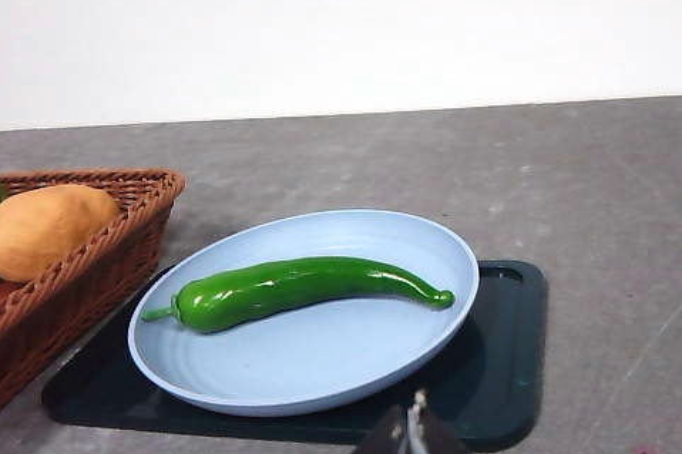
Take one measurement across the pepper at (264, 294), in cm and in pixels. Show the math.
Actual size ≈ 14.5 cm
Edge pixels: (171, 304), (419, 278)
Apparent size = sqrt((419 - 171)^2 + (304 - 278)^2) = 249 px
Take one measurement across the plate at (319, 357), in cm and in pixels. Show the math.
Actual size ≈ 19.0 cm
Edge pixels: (130, 348), (478, 279)
Apparent size = sqrt((478 - 130)^2 + (348 - 279)^2) = 355 px
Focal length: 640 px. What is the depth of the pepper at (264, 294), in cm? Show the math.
Distance = focal length * actual size / apparent size = 640 * 14.5 / 249 = 37.3 cm
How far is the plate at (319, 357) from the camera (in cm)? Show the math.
Distance = focal length * actual size / apparent size = 640 * 19.0 / 355 = 34.3 cm
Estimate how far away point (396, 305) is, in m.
0.39
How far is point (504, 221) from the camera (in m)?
0.48
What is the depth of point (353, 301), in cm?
40.2
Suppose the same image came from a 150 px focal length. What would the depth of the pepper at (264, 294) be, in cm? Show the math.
Distance = focal length * actual size / apparent size = 150 * 14.5 / 249 = 8.7 cm
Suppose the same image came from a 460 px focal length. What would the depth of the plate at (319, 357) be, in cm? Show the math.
Distance = focal length * actual size / apparent size = 460 * 19.0 / 355 = 24.6 cm
